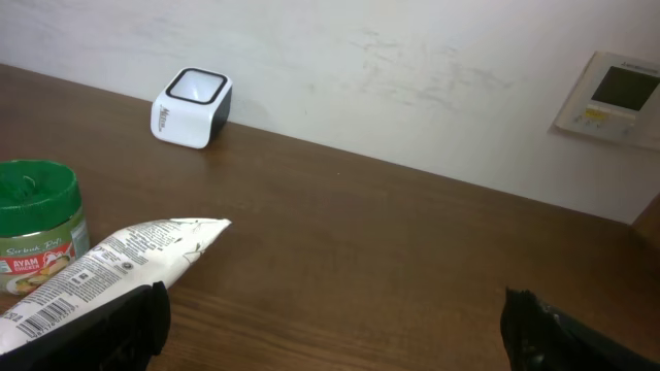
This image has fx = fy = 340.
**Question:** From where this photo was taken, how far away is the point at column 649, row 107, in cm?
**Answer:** 54.4 cm

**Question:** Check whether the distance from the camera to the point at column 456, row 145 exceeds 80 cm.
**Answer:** no

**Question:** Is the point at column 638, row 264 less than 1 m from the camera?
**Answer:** yes

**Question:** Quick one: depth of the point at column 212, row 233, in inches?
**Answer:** 12.4 in

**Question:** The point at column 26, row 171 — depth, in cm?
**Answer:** 24.8 cm

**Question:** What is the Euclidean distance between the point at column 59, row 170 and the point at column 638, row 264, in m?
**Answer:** 0.761 m

